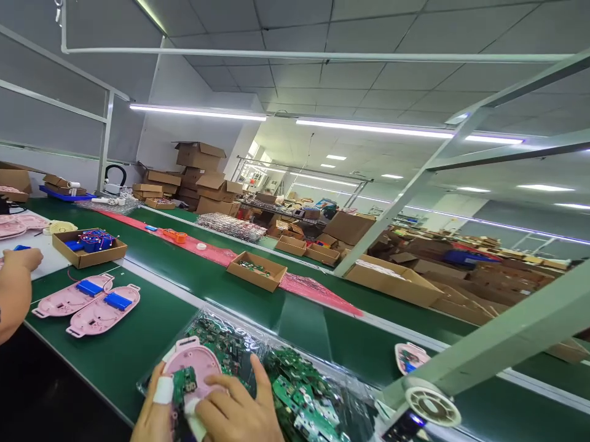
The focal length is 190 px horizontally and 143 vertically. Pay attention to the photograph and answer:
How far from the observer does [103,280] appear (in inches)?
15.53

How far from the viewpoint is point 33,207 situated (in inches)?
28.76

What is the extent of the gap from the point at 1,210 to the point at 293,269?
1660 mm

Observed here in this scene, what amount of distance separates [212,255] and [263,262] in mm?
250

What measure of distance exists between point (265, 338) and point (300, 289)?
0.423 metres

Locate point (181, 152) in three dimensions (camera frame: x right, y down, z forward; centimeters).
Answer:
(-160.8, -143.6, 262.6)

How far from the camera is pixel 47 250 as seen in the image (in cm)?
39.0

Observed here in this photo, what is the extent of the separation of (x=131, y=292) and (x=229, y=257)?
525 mm

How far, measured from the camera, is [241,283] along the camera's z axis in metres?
0.816

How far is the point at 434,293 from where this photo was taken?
1.411 meters

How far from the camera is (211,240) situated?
142.2cm

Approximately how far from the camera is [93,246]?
0.477m

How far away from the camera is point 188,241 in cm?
89.3

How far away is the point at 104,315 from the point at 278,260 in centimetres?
113.0

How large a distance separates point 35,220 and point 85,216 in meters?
0.635

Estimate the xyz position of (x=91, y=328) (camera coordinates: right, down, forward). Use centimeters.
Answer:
(-40.9, 32.1, 27.7)

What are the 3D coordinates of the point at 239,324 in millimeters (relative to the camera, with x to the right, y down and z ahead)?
(-138, 381, 530)

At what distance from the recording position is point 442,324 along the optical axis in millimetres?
1686
